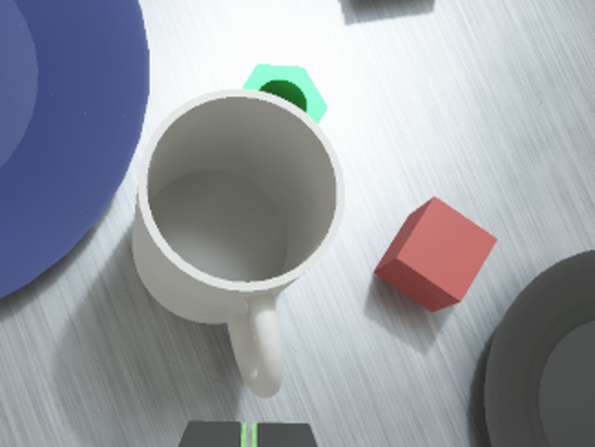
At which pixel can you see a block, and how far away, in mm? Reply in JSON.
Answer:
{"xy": [435, 256], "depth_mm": 369}

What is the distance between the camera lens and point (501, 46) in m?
0.441

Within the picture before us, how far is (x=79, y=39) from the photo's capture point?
38.3cm

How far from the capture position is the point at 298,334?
38.3 cm

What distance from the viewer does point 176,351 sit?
36.9 centimetres

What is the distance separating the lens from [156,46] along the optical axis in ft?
1.317

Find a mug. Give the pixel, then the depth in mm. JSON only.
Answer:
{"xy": [236, 218], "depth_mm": 385}

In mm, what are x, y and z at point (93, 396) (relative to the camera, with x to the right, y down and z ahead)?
(-88, 75, 357)

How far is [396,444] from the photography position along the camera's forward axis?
380 millimetres

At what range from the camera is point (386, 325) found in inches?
15.46

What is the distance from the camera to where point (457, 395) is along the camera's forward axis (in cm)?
39.2
